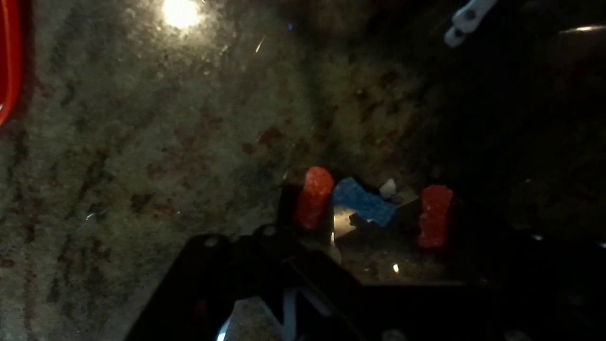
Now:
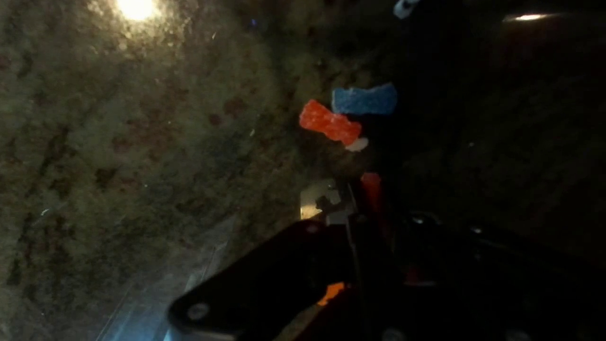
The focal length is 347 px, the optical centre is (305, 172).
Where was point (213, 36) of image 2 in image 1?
[249, 64]
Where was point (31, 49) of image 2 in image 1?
[74, 78]
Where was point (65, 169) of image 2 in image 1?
[102, 193]
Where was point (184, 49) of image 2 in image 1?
[220, 77]
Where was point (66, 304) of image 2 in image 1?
[100, 323]
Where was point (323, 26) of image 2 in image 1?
[365, 54]
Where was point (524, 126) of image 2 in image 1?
[592, 162]
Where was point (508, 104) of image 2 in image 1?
[573, 138]
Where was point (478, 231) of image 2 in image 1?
on the gripper
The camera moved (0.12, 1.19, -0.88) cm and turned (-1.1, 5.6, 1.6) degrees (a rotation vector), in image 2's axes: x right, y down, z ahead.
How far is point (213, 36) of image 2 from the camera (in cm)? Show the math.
Match in image 1: (249, 64)
Lens distortion: small
Corrected for the turn = (249, 64) rotated by (1.1, -5.6, -1.6) degrees = (210, 56)
Shift in y = 56 - 36 = 20 px
Pixels from centre = 56 - 172 = -116 px
Depth = (focal length · move down - pixels from centre · move ahead) / shift = (347 · 1.19 - (-116) · (-0.88)) / 20 = (412.93 - 102.08) / 20 = 310.85 / 20 = 15.5 cm
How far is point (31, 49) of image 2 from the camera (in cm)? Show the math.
Match in image 1: (74, 78)
Lens distortion: small
Corrected for the turn = (74, 78) rotated by (1.1, -5.6, -1.6) degrees = (17, 71)
Shift in y = 71 - 49 = 22 px
Pixels from centre = 71 - 172 = -101 px
Depth = (focal length · move down - pixels from centre · move ahead) / shift = (347 · 1.19 - (-101) · (-0.88)) / 22 = (412.93 - 88.88) / 22 = 324.05 / 22 = 14.7 cm
